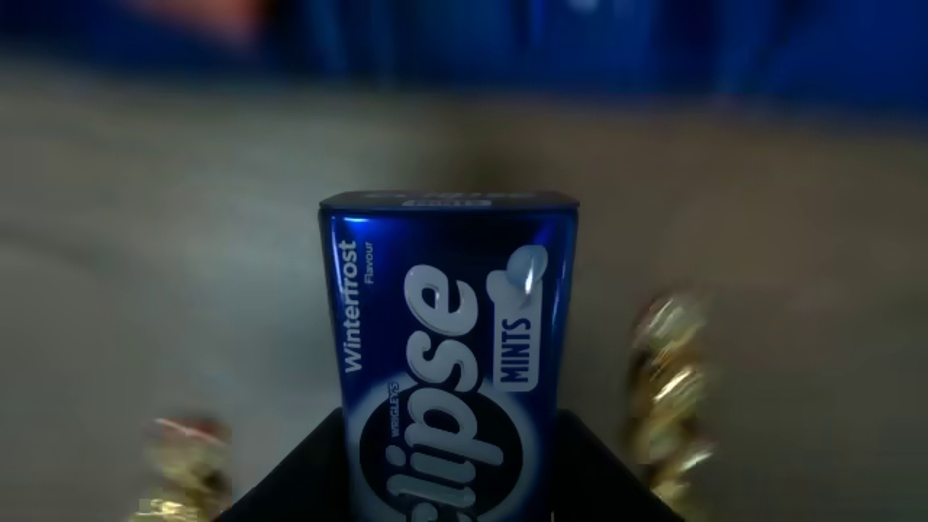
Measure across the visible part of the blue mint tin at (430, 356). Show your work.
Physical size ≈ 3.2 cm
Endpoints: (338, 356), (560, 356)
Size in the image = 560 - 338 = 222 px
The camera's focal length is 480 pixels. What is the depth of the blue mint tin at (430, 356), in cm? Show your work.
Distance = focal length · physical size / size in the image = 480 · 3.2 / 222 = 6.9 cm
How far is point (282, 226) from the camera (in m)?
0.162
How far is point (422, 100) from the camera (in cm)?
16.2
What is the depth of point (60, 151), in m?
0.156
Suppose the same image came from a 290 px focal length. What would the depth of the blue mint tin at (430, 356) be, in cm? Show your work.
Distance = focal length · physical size / size in the image = 290 · 3.2 / 222 = 4.2 cm
